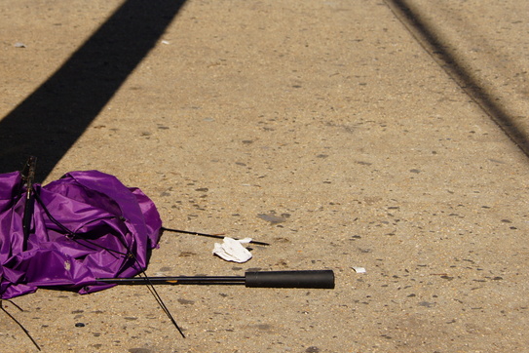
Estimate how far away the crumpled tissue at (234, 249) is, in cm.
347.3
